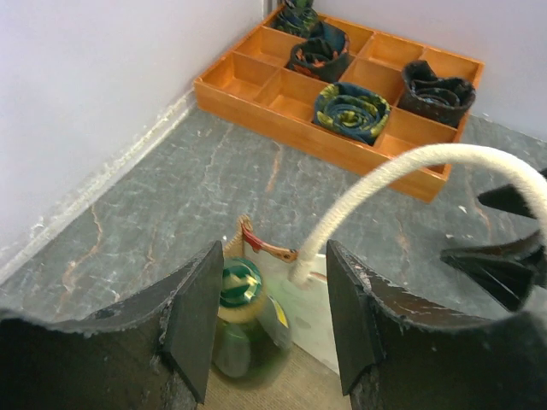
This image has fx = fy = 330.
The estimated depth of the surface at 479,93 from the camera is 53.1 centimeters.
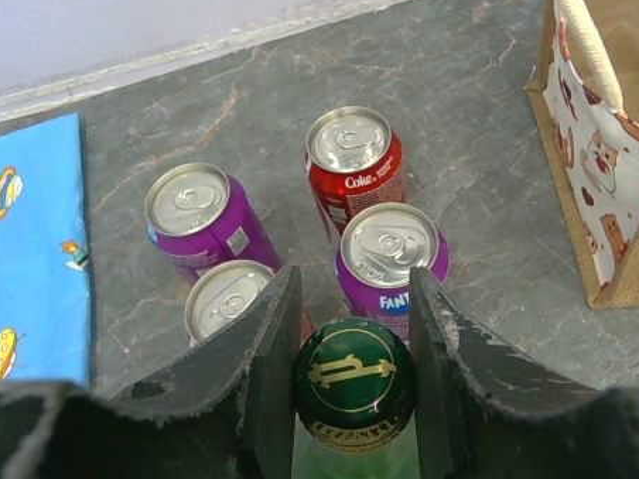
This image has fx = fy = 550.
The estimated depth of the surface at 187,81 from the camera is 57.0 centimeters.
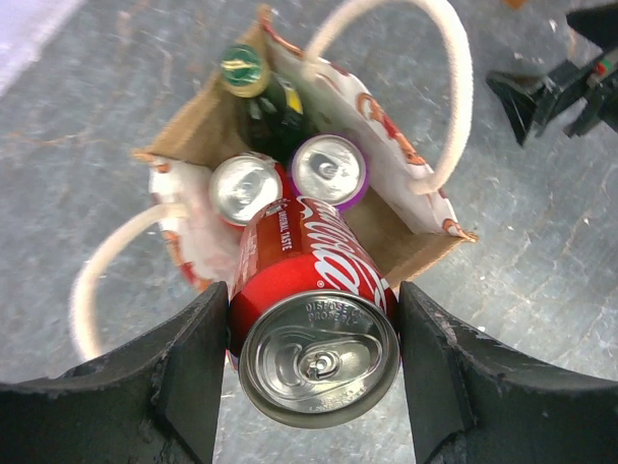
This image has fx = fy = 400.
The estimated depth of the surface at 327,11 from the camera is 41.4 centimeters.
